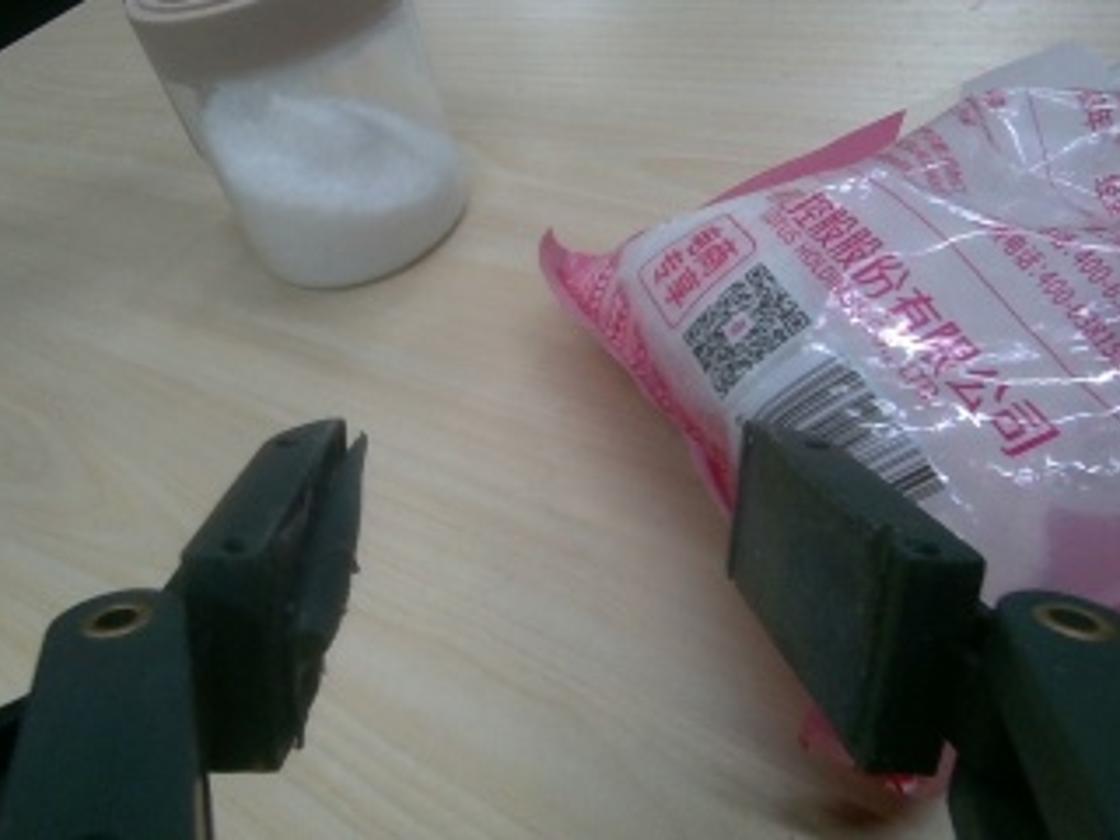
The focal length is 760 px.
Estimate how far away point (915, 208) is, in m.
0.135
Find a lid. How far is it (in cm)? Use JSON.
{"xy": [211, 40], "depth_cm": 19.3}
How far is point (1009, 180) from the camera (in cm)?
14.0
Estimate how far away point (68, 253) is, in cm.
32.4
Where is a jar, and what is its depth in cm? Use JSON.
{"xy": [295, 78], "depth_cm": 20.2}
